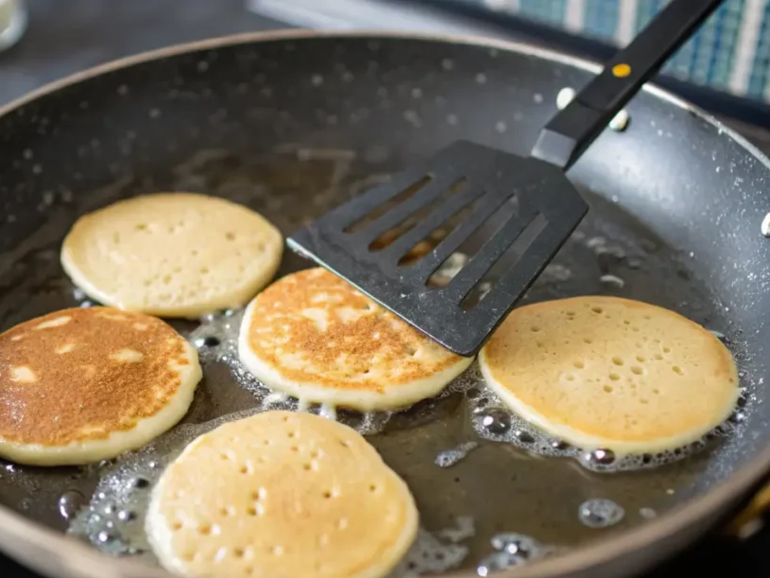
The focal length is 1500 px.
**Camera-to-mini pancake @ (282, 506) range? A rough figure will do.**
The mini pancake @ (282, 506) lies at roughly 42 centimetres from the camera.

**Give the range difference of the spatula slot @ (419, 218) relative to the spot at (289, 534). A rough figure will do.**
Behind the spot at (289, 534), at a greater camera distance, sits the spatula slot @ (419, 218), by 13 centimetres.

**Estimate the camera's range to the spot at (739, 33). A rough figure will do.**
The z-distance from the camera to the spot at (739, 33) is 57 centimetres.

**Estimate depth: the spot at (154, 251). A rough figure will do.**
Measured from the camera, the spot at (154, 251) is 52 centimetres away.

**distance camera the spot at (719, 175)
A rough figure will do.**
The spot at (719, 175) sits 52 centimetres from the camera.

**Based on this photo, what's the distance between the mini pancake @ (282, 506) and the spatula slot @ (419, 218)? A rough figure will do.**
The distance of the mini pancake @ (282, 506) from the spatula slot @ (419, 218) is about 16 centimetres.

**Report the point-to-point distance between the spot at (154, 251) and the spot at (289, 534). A rough figure will do.**
The direct distance between the spot at (154, 251) and the spot at (289, 534) works out to 15 centimetres.

